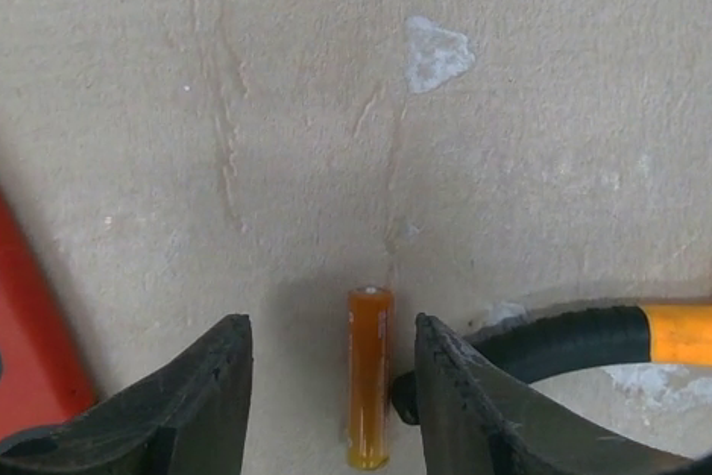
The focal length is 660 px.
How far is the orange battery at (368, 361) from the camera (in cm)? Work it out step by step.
True size ≈ 4.5 cm
Opposite edges: (366, 469), (371, 287)
Apparent size = √((371 − 366)² + (469 − 287)²) = 182 px
Distance from the camera = focal length × true size ÷ apparent size = 660 × 4.5 ÷ 182 = 16.3 cm
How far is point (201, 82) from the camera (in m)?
0.157
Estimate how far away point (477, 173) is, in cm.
15.7
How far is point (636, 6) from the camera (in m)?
0.151
